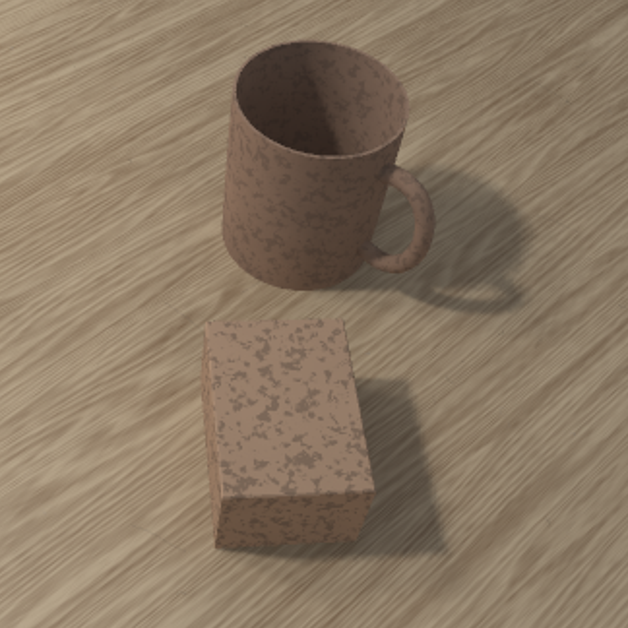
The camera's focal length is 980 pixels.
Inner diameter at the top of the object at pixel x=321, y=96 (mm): 85
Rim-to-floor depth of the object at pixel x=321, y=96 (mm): 93
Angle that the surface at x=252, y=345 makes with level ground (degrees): 0
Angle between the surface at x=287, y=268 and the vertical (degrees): 1
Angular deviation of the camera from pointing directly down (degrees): 40
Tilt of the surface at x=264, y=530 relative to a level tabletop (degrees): 90
